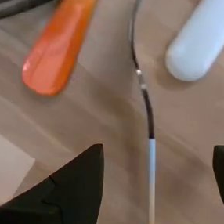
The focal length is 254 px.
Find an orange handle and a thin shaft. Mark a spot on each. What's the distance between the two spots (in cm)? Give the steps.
Orange handle: at (59, 45), depth ≈ 11.2 cm
Thin shaft: at (142, 80), depth ≈ 11.4 cm
Offset across the image ≈ 4.0 cm
Depth offset = 11.4 - 11.2 = 0.2 cm
Total distance = √(offset across the image² + depth offset²) = √(4.0² + 0.2²) = 4.0 cm
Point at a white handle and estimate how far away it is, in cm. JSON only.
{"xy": [214, 24], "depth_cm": 10.3}
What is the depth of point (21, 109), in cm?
12.3
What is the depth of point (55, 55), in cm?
11.4
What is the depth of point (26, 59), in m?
0.117
